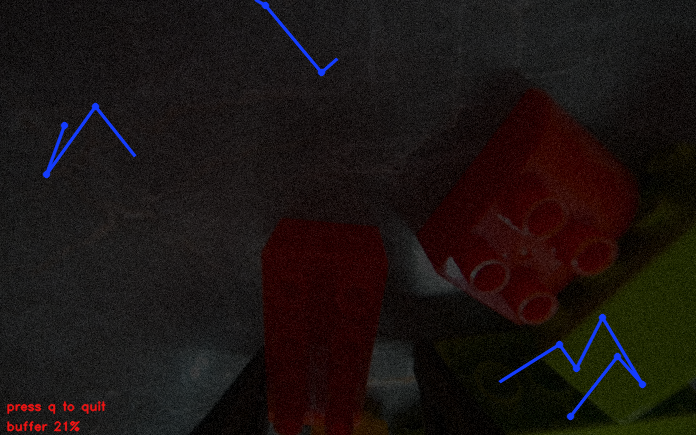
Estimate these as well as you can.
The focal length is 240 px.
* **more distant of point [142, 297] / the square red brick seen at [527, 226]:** point [142, 297]
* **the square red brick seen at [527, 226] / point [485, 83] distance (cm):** 3.6
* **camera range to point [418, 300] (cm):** 8.8
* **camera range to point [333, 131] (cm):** 6.8
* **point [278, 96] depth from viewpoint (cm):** 6.5
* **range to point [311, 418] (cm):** 8.1
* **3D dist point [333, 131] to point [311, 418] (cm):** 8.6
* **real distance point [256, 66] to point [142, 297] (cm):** 8.5
